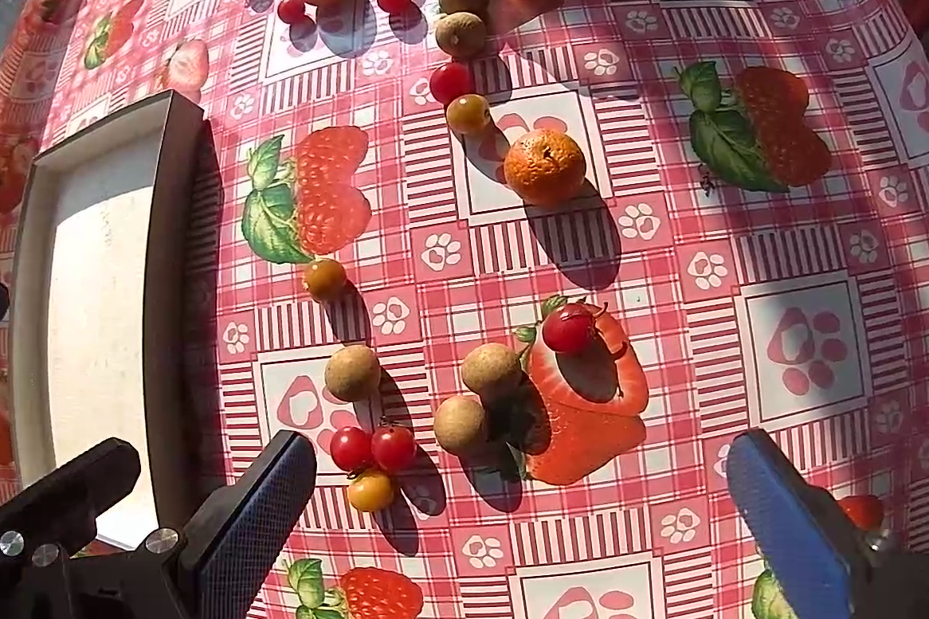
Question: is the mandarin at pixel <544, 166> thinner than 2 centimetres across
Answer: no

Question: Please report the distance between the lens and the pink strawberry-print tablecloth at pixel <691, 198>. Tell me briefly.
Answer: Around 22.9 centimetres.

